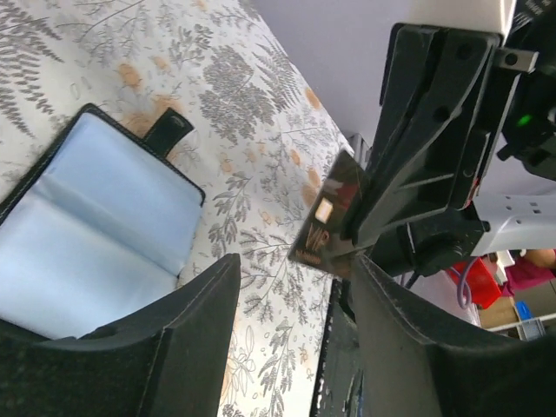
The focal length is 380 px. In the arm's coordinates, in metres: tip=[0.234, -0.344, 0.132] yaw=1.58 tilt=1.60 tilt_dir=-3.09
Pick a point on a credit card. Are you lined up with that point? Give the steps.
Credit card: at (321, 249)
Going straight down, the gripper lands at: (125, 340)
Error right in the image: about 0.020 m
Error up in the image: about 0.018 m
Image right, in the arm's axes = (cos(yaw), sin(yaw)) = (cos(1.58), sin(1.58)) = (-0.009, 1.000)
Image up, in the arm's axes = (-sin(yaw), cos(yaw)) = (-1.000, -0.009)
Move = error right * image right + error up * image up = 0.020 * (-0.009, 1.000) + 0.018 * (-1.000, -0.009) = (-0.018, 0.020) m
New position = tip + move = (0.234, -0.344) + (-0.018, 0.020) = (0.216, -0.324) m
Length of the move = sqrt((-0.018)^2 + 0.020^2) = 0.027 m
Lined up (within 0.02 m)? 0.027 >= 0.02, so no
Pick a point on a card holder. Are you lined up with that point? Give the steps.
Card holder: at (73, 256)
Going straight down, the gripper lands at: (125, 340)
Error right in the image: about -0.046 m
Error up in the image: about 0.025 m
Image right, in the arm's axes = (cos(yaw), sin(yaw)) = (cos(1.58), sin(1.58)) = (-0.009, 1.000)
Image up, in the arm's axes = (-sin(yaw), cos(yaw)) = (-1.000, -0.009)
Move = error right * image right + error up * image up = -0.046 * (-0.009, 1.000) + 0.025 * (-1.000, -0.009) = (-0.025, -0.046) m
New position = tip + move = (0.234, -0.344) + (-0.025, -0.046) = (0.209, -0.390) m
Length of the move = sqrt((-0.025)^2 + (-0.046)^2) = 0.052 m
Lined up (within 0.02 m)? 0.052 >= 0.02, so no
